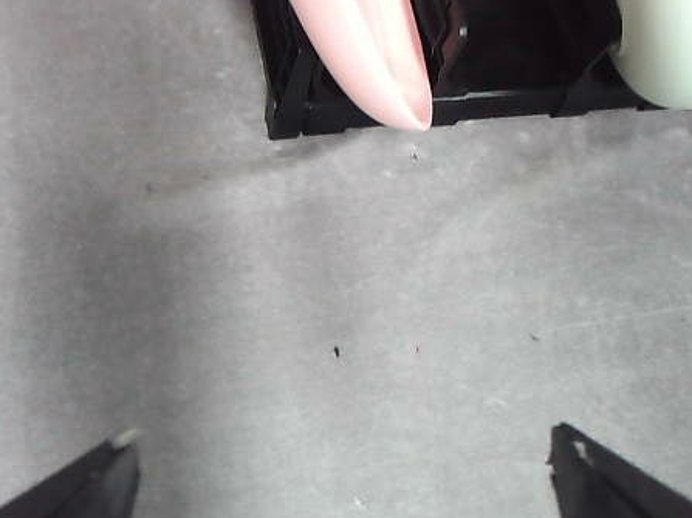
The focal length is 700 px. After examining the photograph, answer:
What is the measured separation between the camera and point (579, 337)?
1.260ft

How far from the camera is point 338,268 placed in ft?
1.188

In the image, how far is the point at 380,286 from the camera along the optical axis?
0.365 metres

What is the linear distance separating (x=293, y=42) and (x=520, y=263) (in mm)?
173

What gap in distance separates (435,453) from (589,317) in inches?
4.68

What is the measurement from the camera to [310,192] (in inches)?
14.63

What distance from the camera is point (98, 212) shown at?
34.0 centimetres

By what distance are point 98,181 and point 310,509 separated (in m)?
0.187

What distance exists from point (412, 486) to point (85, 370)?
0.162 metres

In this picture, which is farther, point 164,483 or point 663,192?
point 663,192

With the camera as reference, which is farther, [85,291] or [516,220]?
[516,220]

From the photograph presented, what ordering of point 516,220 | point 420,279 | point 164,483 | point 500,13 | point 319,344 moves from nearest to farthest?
1. point 164,483
2. point 319,344
3. point 420,279
4. point 516,220
5. point 500,13

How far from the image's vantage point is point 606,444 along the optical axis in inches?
14.51

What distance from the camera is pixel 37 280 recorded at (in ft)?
1.061

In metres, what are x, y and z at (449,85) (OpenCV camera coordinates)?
(0.057, -0.095, 0.389)

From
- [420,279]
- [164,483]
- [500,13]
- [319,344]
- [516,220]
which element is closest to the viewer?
[164,483]

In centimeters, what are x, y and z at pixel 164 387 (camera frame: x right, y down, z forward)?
(-8.3, 5.9, 32.3)

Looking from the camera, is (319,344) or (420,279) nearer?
(319,344)

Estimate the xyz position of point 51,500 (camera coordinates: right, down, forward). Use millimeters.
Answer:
(-40, 33, 95)

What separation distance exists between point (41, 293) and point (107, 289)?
0.094 ft

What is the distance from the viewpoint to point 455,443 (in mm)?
349

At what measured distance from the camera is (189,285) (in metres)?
0.340

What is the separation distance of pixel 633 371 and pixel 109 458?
1.114 feet
